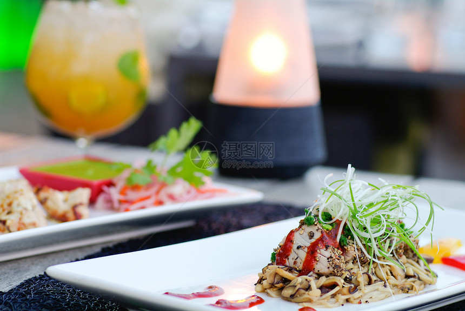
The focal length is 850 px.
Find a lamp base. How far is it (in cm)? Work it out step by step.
Pixel: (267, 140)
Edge pixels: (214, 138), (325, 141)
Size in pixels = √((325 - 214)² + (141 - 138)²) = 111 px
Physical size ≈ 11.2 cm
Distance = focal length · physical size / size in pixels = 850 · 11.2 / 111 = 85.8 cm
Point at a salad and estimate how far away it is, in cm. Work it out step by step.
Pixel: (164, 175)
Edge pixels: (95, 206), (212, 152)
Size in pixels = √((212 - 95)² + (206 - 152)²) = 129 px
Physical size ≈ 10.8 cm
Distance = focal length · physical size / size in pixels = 850 · 10.8 / 129 = 71.2 cm
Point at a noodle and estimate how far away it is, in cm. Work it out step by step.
Pixel: (346, 283)
Edge pixels: (255, 288), (435, 278)
Size in pixels = √((435 - 255)² + (288 - 278)²) = 180 px
Physical size ≈ 11.7 cm
Distance = focal length · physical size / size in pixels = 850 · 11.7 / 180 = 55.2 cm
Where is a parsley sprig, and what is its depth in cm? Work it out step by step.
Pixel: (170, 149)
Edge pixels: (126, 179), (207, 150)
Size in pixels = √((207 - 126)² + (179 - 150)²) = 86 px
Physical size ≈ 7.3 cm
Distance = focal length · physical size / size in pixels = 850 · 7.3 / 86 = 72.2 cm
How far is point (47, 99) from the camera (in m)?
0.866
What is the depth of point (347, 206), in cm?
57.7
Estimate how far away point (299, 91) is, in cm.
88.6
